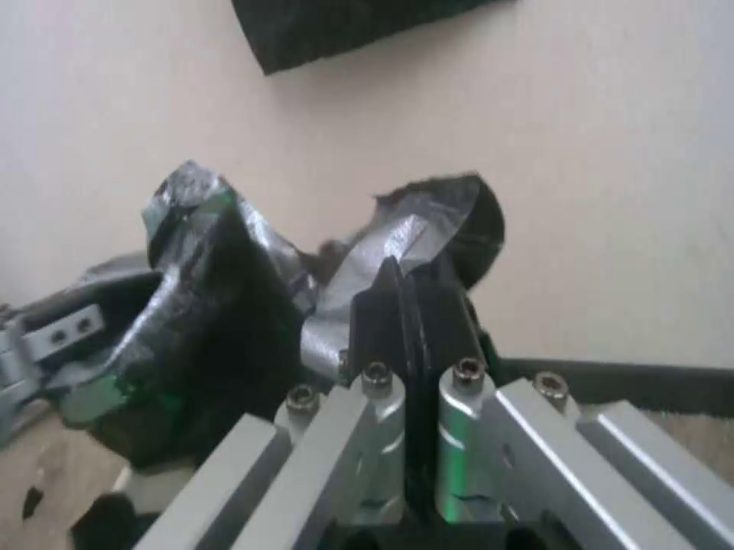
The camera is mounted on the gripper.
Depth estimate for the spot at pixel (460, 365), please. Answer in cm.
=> Around 9.3cm.
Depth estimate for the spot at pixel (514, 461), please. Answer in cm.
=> Around 7.7cm.
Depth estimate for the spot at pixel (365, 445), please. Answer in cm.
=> Around 8.0cm.
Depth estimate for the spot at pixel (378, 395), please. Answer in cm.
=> Around 9.0cm.
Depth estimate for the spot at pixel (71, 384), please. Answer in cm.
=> Around 17.2cm.
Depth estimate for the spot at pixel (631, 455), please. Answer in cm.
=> Around 6.8cm.
